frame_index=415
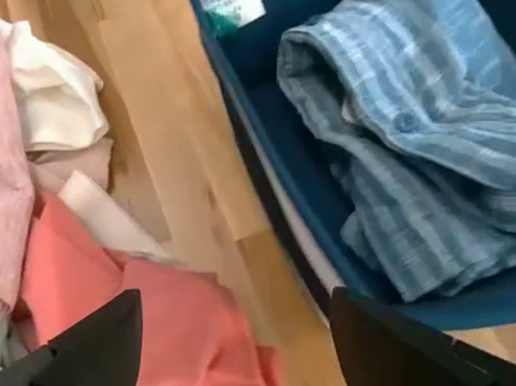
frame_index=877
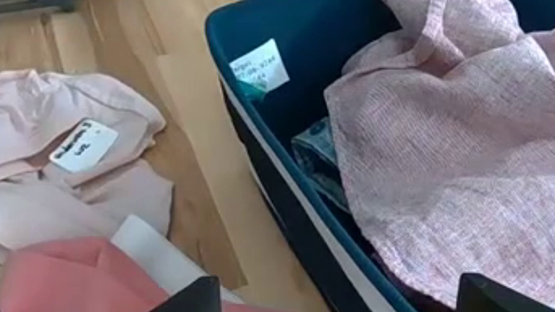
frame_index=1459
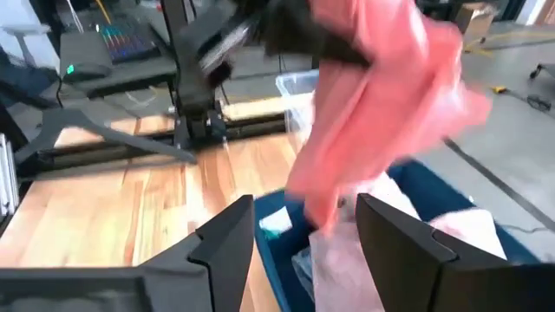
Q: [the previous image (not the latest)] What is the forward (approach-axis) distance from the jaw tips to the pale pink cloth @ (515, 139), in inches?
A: Along the gripper's pointing direction, the pale pink cloth @ (515, 139) lies ahead of the fingertips by 7.9 inches.
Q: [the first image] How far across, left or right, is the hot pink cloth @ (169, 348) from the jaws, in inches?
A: The lateral move that lines the hand up with the hot pink cloth @ (169, 348) is 1.2 inches to the left.
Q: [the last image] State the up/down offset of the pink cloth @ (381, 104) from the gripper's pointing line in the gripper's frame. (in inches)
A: In the wrist camera image, the vertical offset of the pink cloth @ (381, 104) from the gripper's pointing line is 0.7 inches up.
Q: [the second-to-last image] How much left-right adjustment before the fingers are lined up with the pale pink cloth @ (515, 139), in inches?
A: The lateral offset of the pale pink cloth @ (515, 139) from the gripper fingertips is 4.5 inches to the right.
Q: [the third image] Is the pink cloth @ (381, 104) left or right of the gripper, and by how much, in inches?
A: The lateral shift required before the jaws line up with the pink cloth @ (381, 104) is 2.4 inches to the right.
